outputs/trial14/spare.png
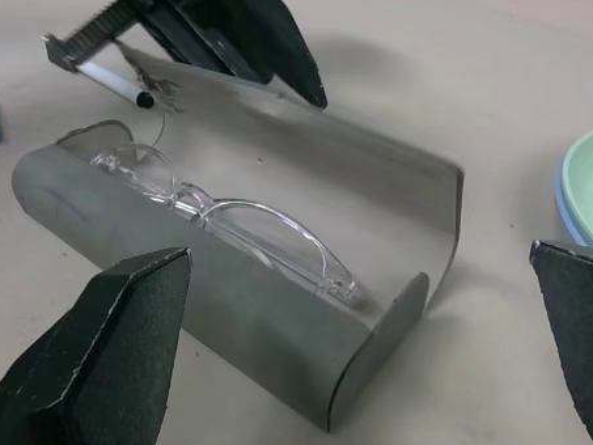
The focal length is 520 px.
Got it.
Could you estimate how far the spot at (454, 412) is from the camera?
15 centimeters
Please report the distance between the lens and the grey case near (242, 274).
16 centimeters
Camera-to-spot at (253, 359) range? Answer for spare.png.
14 centimeters
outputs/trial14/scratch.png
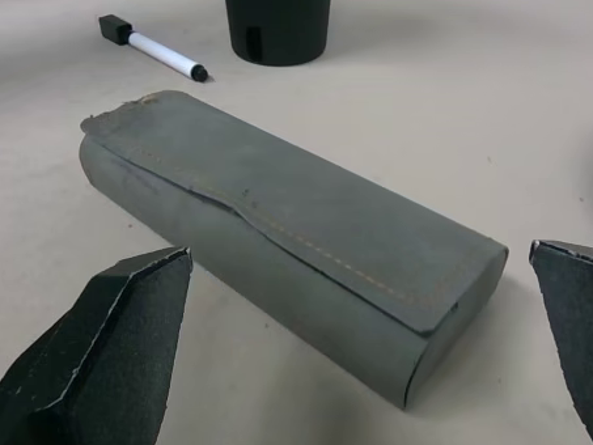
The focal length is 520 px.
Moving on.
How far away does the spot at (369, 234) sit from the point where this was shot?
15 centimeters
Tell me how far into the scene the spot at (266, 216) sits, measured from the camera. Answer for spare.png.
21 centimeters
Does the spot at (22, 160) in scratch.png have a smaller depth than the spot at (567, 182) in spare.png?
Nope
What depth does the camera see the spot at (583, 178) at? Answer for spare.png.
22 centimeters
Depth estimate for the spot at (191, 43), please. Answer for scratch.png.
32 centimeters
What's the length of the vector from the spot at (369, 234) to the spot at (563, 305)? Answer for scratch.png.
6 centimeters
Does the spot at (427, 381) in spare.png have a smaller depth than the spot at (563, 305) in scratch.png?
Nope
